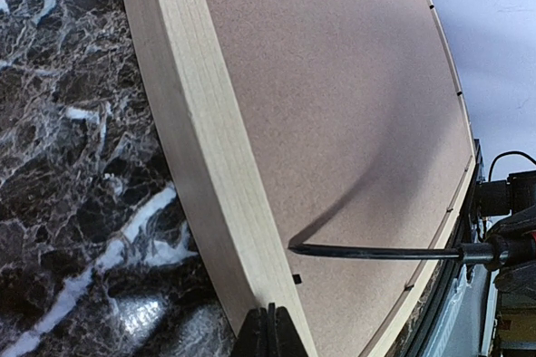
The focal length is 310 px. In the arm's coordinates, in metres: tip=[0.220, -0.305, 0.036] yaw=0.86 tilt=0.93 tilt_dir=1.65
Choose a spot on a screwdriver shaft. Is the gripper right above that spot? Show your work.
Screwdriver shaft: at (378, 253)
Where the gripper would land: (229, 306)
Gap right in the picture ≈ 0.040 m
Gap up in the picture ≈ 0.019 m
Picture right, in the arm's axes = (cos(yaw), sin(yaw)) = (cos(0.86), sin(0.86)) = (0.652, 0.758)
Picture up, in the arm's axes = (-sin(yaw), cos(yaw)) = (-0.758, 0.652)
Move = gap right × picture right + gap up × picture up = 0.040 × (0.652, 0.758) + 0.019 × (-0.758, 0.652) = (0.012, 0.043) m
Target = tip + move = (0.220, -0.305) + (0.012, 0.043) = (0.232, -0.262) m
Distance to move = √(0.012² + 0.043²) = 0.045 m
Lined up (within 0.02 m)? 0.045 ≥ 0.02, so no
